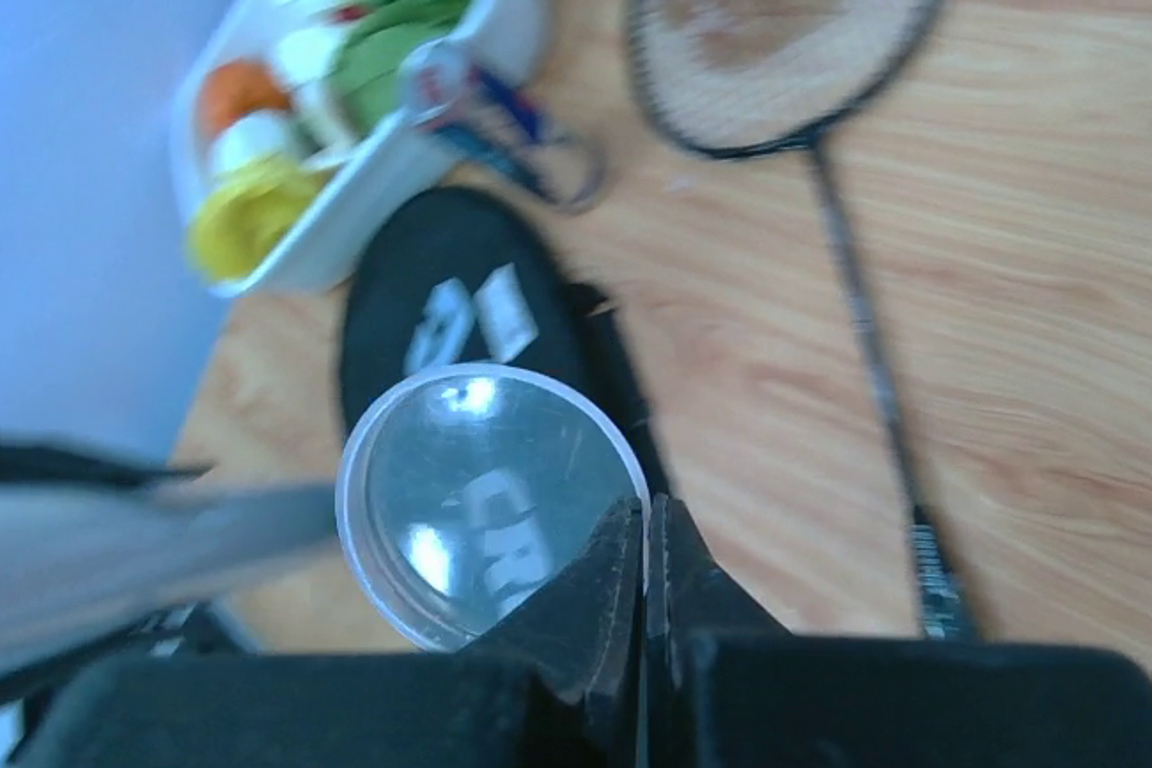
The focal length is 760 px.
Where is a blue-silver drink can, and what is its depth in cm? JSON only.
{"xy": [463, 105], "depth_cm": 40.3}
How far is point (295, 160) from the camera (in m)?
0.59
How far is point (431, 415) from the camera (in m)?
0.16
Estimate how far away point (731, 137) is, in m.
0.45
